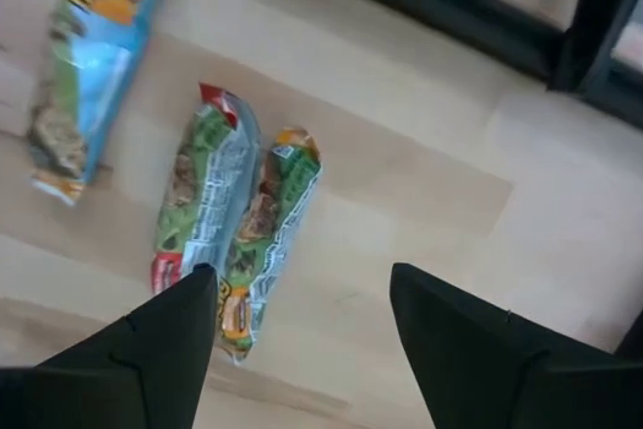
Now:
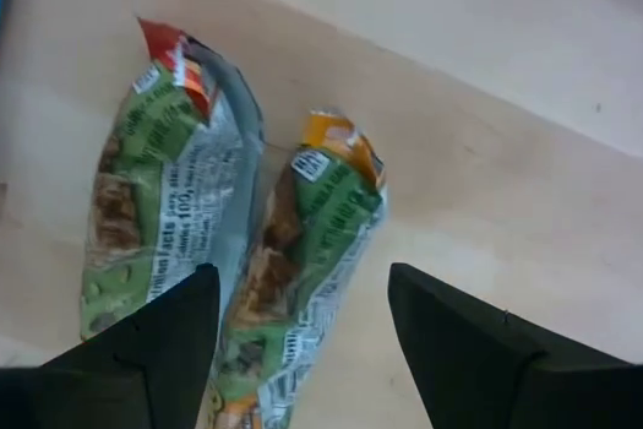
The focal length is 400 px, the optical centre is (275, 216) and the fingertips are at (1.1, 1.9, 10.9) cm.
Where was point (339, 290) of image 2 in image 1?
[297, 221]
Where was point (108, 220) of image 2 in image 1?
[180, 179]
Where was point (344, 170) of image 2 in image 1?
[302, 152]
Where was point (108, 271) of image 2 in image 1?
[175, 210]
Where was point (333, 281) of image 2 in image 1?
[294, 214]
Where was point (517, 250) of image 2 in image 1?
[402, 213]
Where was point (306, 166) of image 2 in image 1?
[282, 151]
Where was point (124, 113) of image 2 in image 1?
[194, 124]
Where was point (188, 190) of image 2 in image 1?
[219, 168]
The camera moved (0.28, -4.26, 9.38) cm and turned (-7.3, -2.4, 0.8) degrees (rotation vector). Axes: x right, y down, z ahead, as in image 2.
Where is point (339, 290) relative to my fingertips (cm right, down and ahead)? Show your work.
Same point in image 1: (297, 221)
Lens distortion: small
With the camera's turn undone = (297, 221) rotated by (7.3, 2.4, -0.8) degrees = (314, 169)
Parallax in y = 169 - 290 = -121 px
Pixels from centre = 169 - 216 = -47 px
Depth = (focal length · move down - pixels from centre · move ahead) / parallax = (400 · (-4.26) - (-47) · 9.38) / (-121) = (-1704 - (-440.86)) / (-121) = -1263.14 / (-121) = 10.4 cm
Right of the camera = (x - centre x) · depth / focal length = (339 - 275) · 10.4 / 400 = 1.7 cm
Down from the camera = (y - centre y) · depth / focal length = (290 - 216) · 10.4 / 400 = 1.9 cm
Offset = (right, down, depth) - fingertips = (1.7, 1.9, 10.4) - (1.1, 1.9, 10.9) = (0.6, 0.0, -0.5) cm
Between the fingers? yes
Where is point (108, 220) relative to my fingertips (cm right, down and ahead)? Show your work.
Same point in image 1: (180, 179)
Lens distortion: small
With the camera's turn undone = (180, 179) rotated by (7.3, 2.4, -0.8) degrees = (195, 129)
Parallax in y = 129 - 220 = -91 px
Pixels from centre = 129 - 216 = -87 px
Depth = (focal length · move down - pixels from centre · move ahead) / parallax = (400 · (-4.26) - (-87) · 9.38) / (-91) = (-1704 - (-816.06)) / (-91) = -887.94 / (-91) = 9.8 cm
Right of the camera = (x - centre x) · depth / focal length = (108 - 275) · 9.8 / 400 = -4.1 cm
Down from the camera = (y - centre y) · depth / focal length = (220 - 216) · 9.8 / 400 = 0.1 cm
Offset = (right, down, depth) - fingertips = (-4.1, 0.1, 9.8) - (1.1, 1.9, 10.9) = (-5.2, -1.8, -1.1) cm
Between the fingers? no
